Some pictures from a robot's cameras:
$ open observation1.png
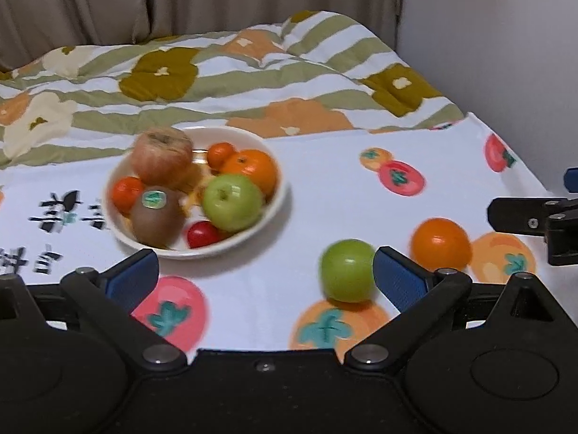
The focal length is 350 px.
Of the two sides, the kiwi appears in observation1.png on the left.
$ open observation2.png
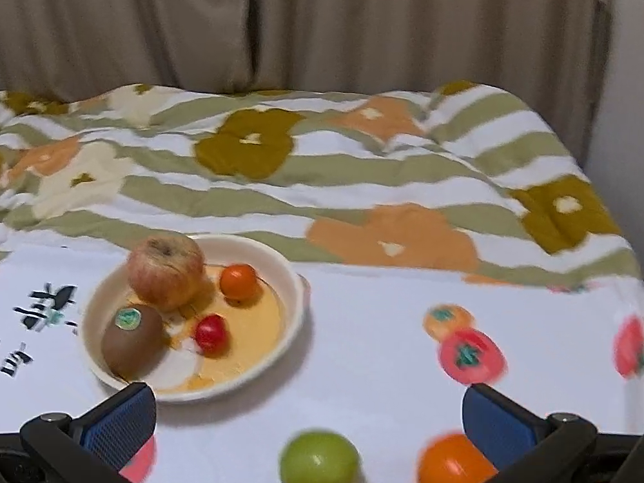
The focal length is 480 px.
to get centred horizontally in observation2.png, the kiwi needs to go right.
